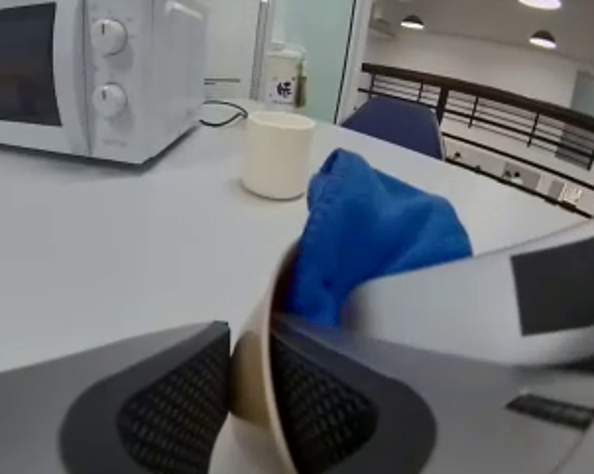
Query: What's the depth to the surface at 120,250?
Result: 22.1 cm
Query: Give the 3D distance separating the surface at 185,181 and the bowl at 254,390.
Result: 30.3 cm
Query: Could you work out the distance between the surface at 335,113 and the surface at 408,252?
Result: 239.0 cm
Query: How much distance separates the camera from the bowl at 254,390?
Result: 9.6 cm
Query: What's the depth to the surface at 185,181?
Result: 34.6 cm
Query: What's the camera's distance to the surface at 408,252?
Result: 11.0 cm
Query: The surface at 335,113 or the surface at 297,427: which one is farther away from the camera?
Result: The surface at 335,113
